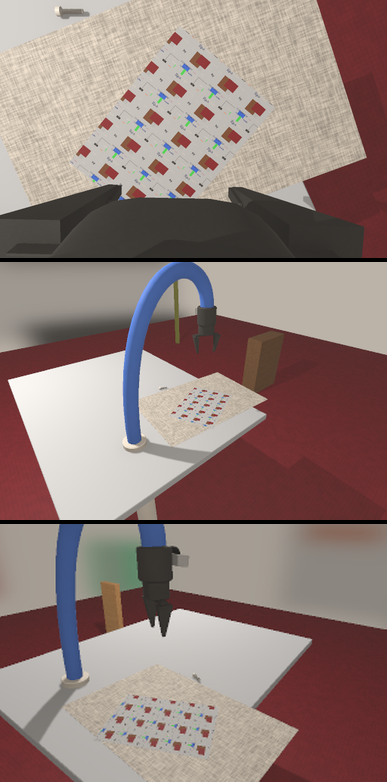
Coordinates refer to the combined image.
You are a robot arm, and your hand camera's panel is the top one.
fingers to the bolt forward along the approach axis: 26 centimetres
claw alignment to the sheet of paper: Left 0 centimetres and up 2 centimetres
jaw tips to the sheet of paper forward along the approach axis: 27 centimetres
lateral correction for the bolt: Left
